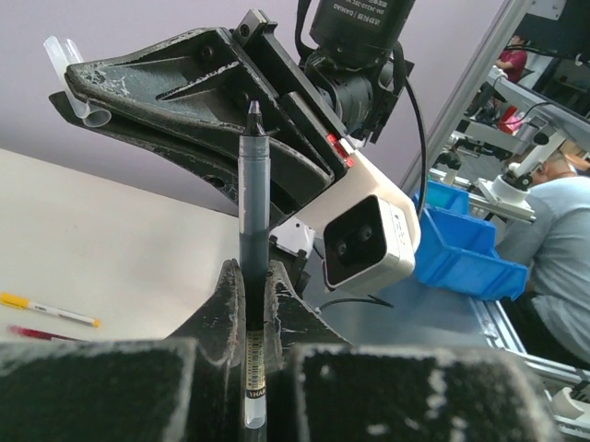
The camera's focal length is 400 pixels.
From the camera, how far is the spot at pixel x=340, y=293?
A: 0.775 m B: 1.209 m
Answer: A: 0.775 m
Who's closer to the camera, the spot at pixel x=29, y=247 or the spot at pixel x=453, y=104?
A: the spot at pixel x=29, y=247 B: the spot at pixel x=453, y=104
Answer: A: the spot at pixel x=29, y=247
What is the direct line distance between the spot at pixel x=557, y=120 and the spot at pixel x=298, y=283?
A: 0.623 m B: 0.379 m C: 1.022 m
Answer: A: 0.623 m
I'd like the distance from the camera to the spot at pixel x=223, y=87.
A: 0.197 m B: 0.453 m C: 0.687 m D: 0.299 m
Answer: A: 0.197 m
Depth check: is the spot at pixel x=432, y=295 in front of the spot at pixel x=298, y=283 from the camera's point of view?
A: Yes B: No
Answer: B: No
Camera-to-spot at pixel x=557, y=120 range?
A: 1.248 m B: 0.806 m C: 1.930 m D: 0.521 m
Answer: B: 0.806 m
